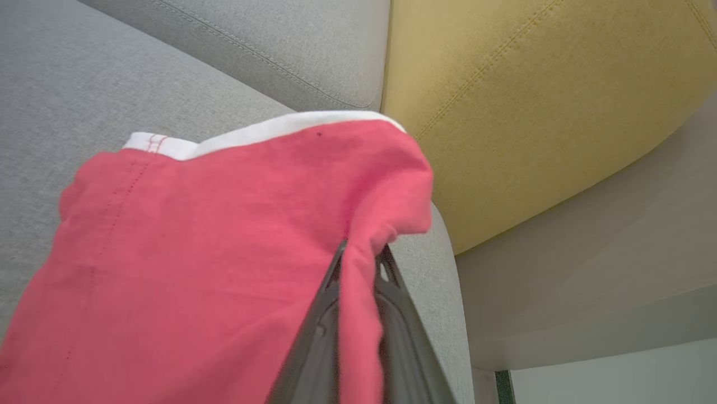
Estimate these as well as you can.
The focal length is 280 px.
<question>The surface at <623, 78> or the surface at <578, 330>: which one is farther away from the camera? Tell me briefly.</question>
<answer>My answer is the surface at <578, 330>.</answer>
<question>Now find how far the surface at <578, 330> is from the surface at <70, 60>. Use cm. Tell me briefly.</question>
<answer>Estimated: 67.7 cm.</answer>
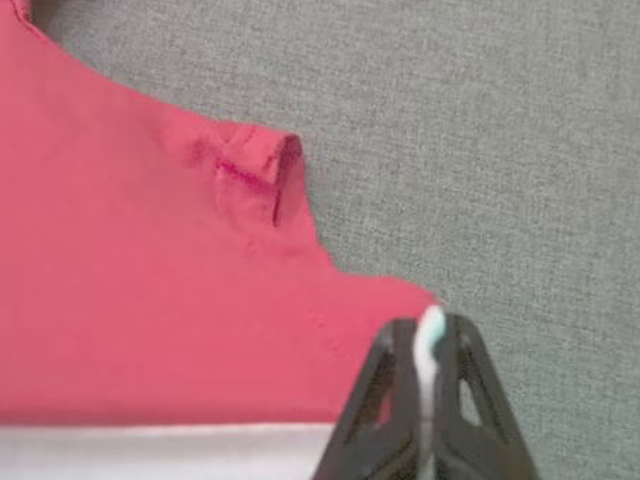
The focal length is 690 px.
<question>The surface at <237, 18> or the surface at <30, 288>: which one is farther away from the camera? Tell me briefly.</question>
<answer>My answer is the surface at <237, 18>.</answer>
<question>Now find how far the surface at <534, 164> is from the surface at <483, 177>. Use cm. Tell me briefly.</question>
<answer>Estimated: 1.8 cm.</answer>
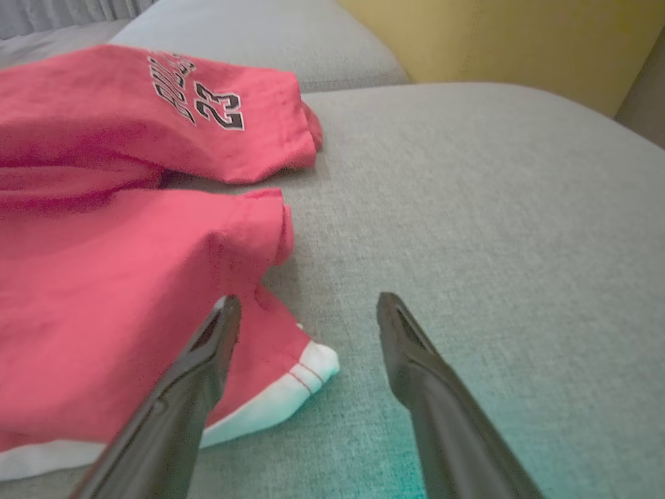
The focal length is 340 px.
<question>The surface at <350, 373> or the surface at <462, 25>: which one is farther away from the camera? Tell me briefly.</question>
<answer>My answer is the surface at <462, 25>.</answer>
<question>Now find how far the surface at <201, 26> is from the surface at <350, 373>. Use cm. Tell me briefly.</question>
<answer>Estimated: 69.2 cm.</answer>
